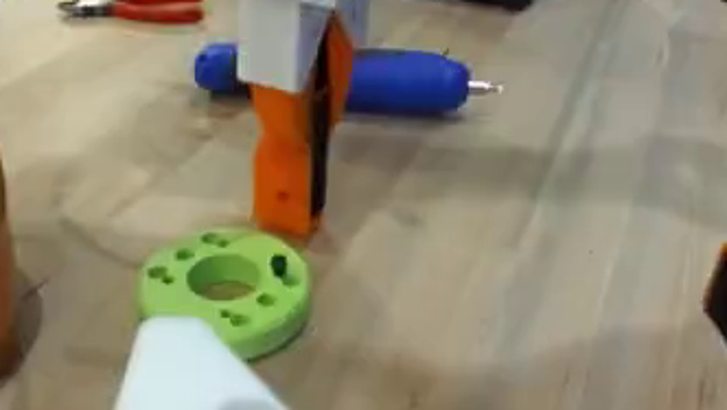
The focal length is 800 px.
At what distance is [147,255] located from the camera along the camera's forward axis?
0.45 meters

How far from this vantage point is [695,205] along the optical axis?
0.52 metres

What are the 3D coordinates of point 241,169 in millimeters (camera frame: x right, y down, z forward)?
(-81, -23, 530)

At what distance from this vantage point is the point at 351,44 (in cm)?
42.8

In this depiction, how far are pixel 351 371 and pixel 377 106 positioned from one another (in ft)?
0.85

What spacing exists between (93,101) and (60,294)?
22.3 centimetres

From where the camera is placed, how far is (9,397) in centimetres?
35.9

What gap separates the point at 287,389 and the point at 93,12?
1.629 feet

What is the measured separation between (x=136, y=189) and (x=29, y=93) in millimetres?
170

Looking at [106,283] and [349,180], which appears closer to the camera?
[106,283]

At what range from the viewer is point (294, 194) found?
0.46m

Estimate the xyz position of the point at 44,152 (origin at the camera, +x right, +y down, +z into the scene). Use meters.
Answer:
(-0.216, -0.035, 0.536)

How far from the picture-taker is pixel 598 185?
1.761 feet

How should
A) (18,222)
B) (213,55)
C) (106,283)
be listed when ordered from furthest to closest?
(213,55), (18,222), (106,283)

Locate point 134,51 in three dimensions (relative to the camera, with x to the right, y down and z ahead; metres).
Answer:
(-0.194, -0.130, 0.677)

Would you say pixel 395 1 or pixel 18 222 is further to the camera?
pixel 395 1

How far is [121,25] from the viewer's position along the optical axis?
72.0 cm

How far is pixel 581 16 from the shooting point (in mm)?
793

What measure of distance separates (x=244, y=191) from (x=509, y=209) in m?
0.17

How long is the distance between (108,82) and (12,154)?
0.12m

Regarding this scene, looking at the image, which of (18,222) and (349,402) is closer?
(349,402)

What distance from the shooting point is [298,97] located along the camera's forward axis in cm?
41.6

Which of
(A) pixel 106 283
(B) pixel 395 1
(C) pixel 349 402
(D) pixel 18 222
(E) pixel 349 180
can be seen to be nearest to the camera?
(C) pixel 349 402
